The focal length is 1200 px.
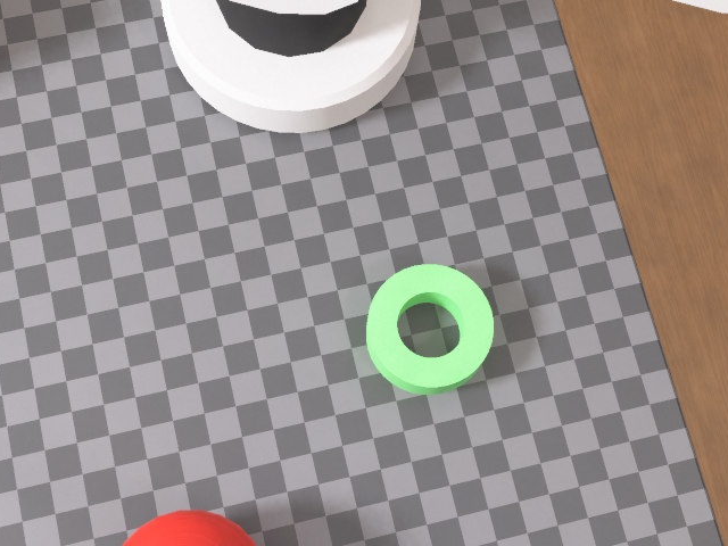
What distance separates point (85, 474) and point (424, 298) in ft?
0.586

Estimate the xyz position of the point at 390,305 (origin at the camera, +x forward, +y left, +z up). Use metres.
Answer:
(0.565, -0.013, -0.015)

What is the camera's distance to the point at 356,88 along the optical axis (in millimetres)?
581

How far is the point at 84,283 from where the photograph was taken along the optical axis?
22.94 inches

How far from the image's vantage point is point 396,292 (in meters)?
0.567

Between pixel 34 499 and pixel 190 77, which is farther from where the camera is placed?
pixel 190 77

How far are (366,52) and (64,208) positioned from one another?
16.7 centimetres

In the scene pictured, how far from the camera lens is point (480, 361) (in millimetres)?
559

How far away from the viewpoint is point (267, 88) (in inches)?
22.73

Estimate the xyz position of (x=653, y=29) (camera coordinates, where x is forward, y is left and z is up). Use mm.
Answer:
(1662, -405, 342)

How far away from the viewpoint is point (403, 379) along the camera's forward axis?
1.823 ft

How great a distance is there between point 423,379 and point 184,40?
7.89 inches

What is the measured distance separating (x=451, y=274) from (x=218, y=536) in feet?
0.543

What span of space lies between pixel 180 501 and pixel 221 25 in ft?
0.750

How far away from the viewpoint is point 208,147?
0.605 m

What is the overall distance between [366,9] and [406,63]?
3.7cm

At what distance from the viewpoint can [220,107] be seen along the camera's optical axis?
60.1 cm

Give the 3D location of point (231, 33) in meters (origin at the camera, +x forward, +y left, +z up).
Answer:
(0.585, 0.065, 0.117)

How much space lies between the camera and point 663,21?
65.58 inches
